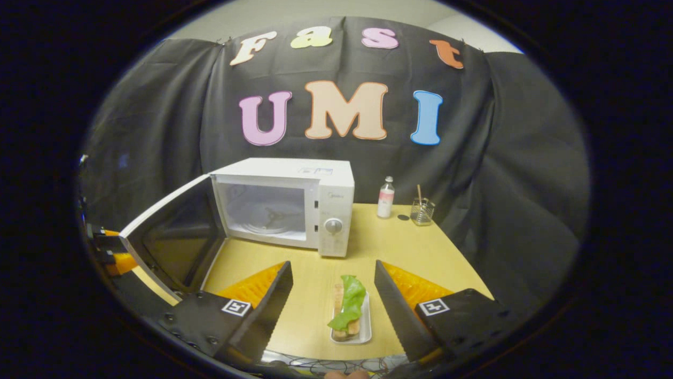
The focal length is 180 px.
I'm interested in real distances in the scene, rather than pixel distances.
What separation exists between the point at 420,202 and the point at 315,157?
52.7 cm

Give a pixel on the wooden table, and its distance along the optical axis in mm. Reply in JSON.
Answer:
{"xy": [420, 253], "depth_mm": 491}

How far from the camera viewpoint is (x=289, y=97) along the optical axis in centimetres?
67.3

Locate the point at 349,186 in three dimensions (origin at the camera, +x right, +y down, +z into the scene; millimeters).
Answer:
(30, -7, 398)

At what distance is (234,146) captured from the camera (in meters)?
0.788

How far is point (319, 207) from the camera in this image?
1.378 feet

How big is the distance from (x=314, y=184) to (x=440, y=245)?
20.30 inches

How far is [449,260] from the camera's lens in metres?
0.437

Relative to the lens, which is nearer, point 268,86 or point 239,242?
point 239,242

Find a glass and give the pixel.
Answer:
(422, 211)

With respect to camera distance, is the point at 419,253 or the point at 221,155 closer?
the point at 419,253

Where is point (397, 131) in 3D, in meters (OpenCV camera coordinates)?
(0.273, -0.296, 0.701)

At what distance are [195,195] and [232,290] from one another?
41.3 centimetres

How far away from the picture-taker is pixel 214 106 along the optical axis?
0.697 m

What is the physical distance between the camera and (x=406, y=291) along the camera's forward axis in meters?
0.087

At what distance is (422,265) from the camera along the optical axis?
43.0 centimetres

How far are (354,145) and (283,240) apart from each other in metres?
0.537

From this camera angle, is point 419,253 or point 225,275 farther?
point 419,253

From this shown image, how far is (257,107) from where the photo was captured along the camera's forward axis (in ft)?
2.289

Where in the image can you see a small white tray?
[361, 333]
